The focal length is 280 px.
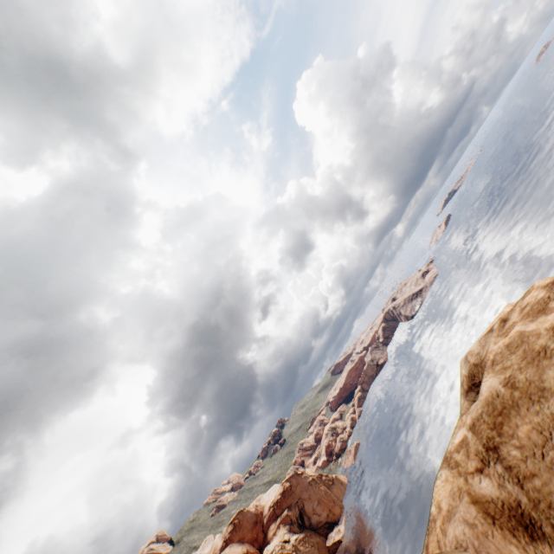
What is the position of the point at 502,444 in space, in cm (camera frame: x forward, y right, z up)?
(312, 254, -188)

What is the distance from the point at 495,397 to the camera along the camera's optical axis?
3.42m

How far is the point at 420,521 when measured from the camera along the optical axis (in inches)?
2023

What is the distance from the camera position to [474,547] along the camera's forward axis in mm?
2834

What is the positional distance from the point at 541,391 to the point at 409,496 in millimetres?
76708

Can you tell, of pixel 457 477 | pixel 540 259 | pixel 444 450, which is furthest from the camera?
pixel 540 259

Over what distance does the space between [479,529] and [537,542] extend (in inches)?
20.9

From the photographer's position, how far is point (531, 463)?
9.09 ft

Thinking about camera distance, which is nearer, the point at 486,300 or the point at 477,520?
the point at 477,520

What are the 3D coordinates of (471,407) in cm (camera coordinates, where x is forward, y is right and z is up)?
(383, 269, -180)

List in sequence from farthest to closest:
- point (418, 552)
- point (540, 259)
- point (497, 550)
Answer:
point (540, 259)
point (418, 552)
point (497, 550)

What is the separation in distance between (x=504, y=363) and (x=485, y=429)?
85 centimetres

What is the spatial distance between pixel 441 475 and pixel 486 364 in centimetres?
167

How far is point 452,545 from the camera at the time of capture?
3018 millimetres

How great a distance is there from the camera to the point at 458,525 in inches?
121

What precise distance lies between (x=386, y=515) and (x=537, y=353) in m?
83.8

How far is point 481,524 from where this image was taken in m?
2.90

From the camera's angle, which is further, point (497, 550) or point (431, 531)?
point (431, 531)

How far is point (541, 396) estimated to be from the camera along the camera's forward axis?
9.46 ft

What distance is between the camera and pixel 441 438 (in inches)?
2345

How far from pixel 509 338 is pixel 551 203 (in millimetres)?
97152

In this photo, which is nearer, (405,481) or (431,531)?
(431,531)

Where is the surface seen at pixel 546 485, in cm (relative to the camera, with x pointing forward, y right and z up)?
(259, 252, -194)
